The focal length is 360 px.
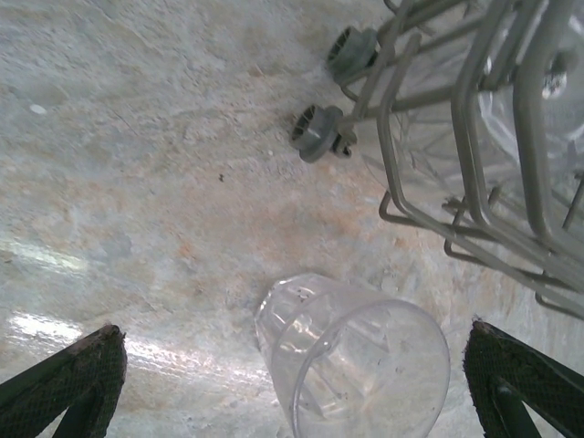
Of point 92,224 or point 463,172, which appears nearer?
point 463,172

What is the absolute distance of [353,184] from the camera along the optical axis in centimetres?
24.5

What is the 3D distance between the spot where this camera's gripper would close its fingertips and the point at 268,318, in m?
0.12

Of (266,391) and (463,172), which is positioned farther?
(266,391)

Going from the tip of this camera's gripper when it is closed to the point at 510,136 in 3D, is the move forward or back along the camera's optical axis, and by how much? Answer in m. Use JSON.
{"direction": "forward", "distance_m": 0.025}

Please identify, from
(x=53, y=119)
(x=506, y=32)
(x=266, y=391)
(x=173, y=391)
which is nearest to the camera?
(x=506, y=32)

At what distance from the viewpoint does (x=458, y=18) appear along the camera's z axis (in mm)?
262

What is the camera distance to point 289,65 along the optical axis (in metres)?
0.22

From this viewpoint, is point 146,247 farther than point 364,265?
No

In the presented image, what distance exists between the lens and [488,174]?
14.4 cm

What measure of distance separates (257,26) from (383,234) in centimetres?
16.0

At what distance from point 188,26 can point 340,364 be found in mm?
232

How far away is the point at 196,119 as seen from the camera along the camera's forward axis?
0.666ft

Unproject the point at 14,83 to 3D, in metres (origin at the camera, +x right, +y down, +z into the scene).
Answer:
(-0.134, -0.066, 0.171)

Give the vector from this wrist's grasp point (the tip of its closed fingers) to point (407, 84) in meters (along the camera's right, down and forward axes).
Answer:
(0.045, -0.087, 0.046)

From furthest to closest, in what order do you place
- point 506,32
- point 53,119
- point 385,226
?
1. point 385,226
2. point 53,119
3. point 506,32

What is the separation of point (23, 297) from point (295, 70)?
19.6cm

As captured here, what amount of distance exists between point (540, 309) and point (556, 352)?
0.06m

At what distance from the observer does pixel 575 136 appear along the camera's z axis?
127 mm

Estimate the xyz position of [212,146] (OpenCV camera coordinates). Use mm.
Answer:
(-46, -43, 207)

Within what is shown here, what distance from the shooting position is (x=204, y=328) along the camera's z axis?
0.712 ft

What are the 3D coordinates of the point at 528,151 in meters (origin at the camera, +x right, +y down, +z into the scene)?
(0.058, -0.017, 0.086)

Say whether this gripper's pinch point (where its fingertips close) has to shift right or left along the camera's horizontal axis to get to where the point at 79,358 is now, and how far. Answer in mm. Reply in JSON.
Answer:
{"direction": "left", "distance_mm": 47}

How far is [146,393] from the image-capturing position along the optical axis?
208mm

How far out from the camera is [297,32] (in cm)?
22.0

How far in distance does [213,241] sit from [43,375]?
0.15 metres

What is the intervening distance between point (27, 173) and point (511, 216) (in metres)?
0.35
